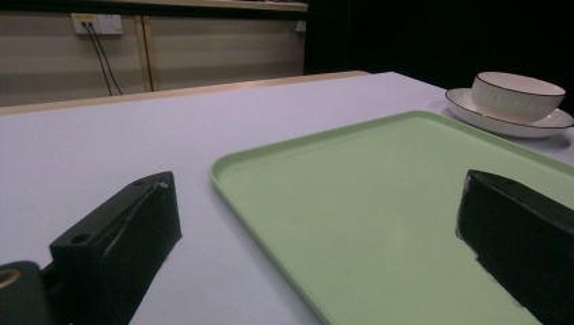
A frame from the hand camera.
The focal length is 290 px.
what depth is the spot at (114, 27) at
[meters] about 1.277 m
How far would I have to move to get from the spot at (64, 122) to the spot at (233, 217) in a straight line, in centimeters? about 27.4 cm
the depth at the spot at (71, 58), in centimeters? about 124.6 cm
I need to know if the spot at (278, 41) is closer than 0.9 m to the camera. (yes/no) no
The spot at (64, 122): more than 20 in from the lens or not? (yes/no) no
